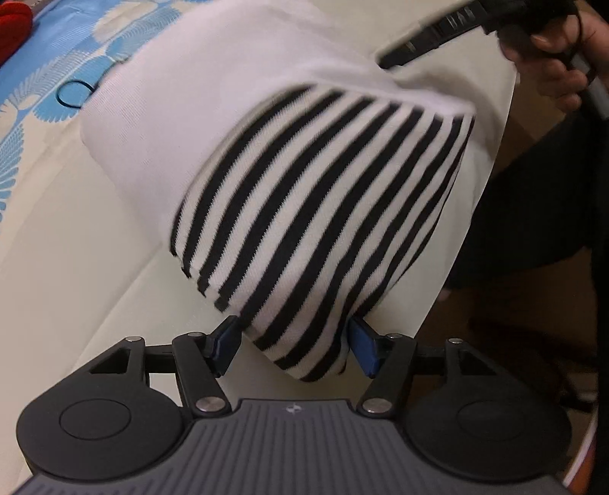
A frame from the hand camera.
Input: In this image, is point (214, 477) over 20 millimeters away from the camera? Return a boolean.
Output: true
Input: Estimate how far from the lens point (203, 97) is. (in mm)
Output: Estimated at 155 millimeters.
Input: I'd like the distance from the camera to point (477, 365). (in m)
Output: The depth is 0.076 meters.
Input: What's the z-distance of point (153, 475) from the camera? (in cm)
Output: The camera is 3.6 centimeters from point (153, 475).
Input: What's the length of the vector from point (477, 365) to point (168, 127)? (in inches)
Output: approx 7.7 inches
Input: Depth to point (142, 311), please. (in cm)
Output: About 17.1 centimeters from the camera.
